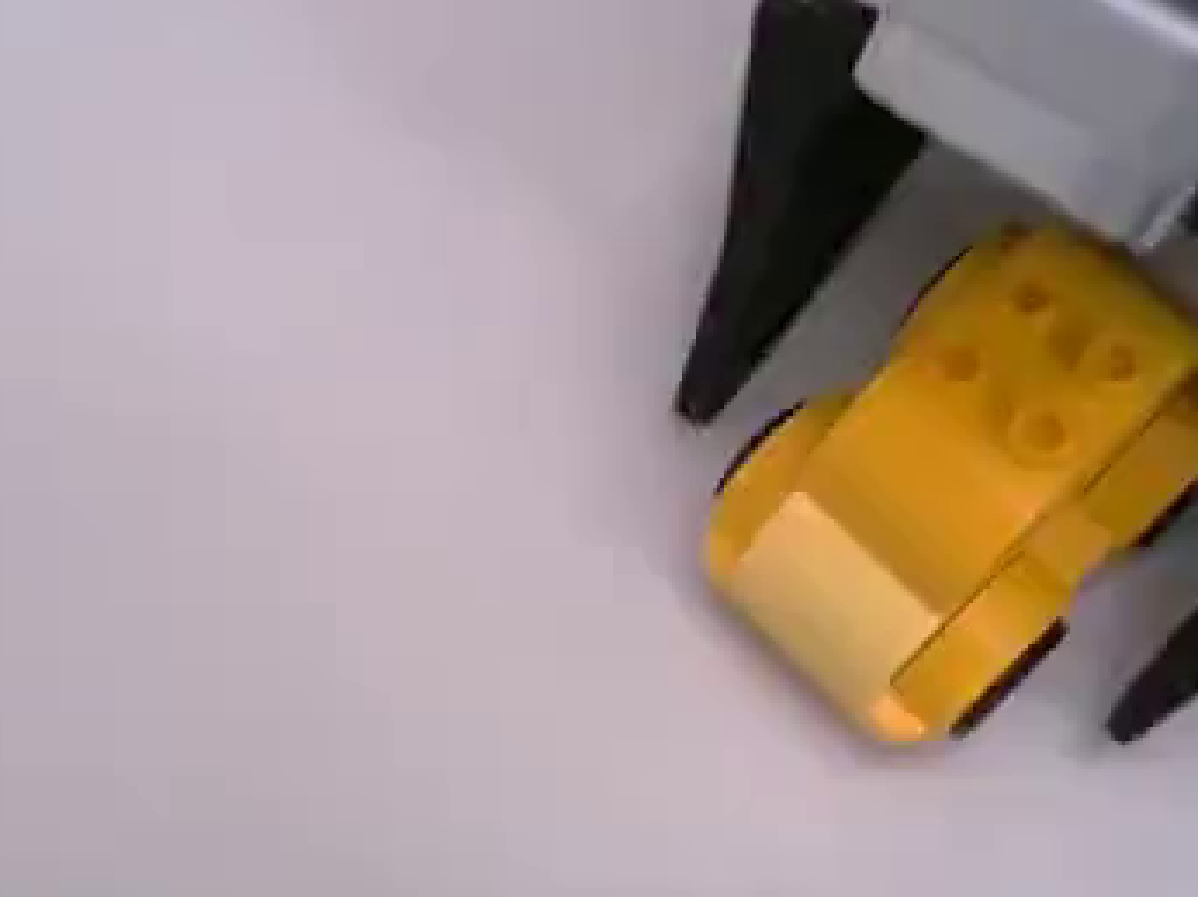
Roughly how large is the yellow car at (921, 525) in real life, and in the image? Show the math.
Physical size ≈ 8.3 cm
Endpoints: (788, 659), (1158, 289)
Size in the image = √((1158 - 788)² + (659 - 289)²) = 523 px
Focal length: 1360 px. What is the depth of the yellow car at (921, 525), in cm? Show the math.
Distance = focal length · physical size / size in the image = 1360 · 8.3 / 523 = 21.6 cm
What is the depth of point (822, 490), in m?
0.218
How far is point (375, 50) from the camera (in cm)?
31.0
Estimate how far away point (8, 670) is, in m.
0.269
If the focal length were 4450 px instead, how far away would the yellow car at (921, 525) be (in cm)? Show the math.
Distance = focal length · physical size / size in the image = 4450 · 8.3 / 523 = 70.6 cm
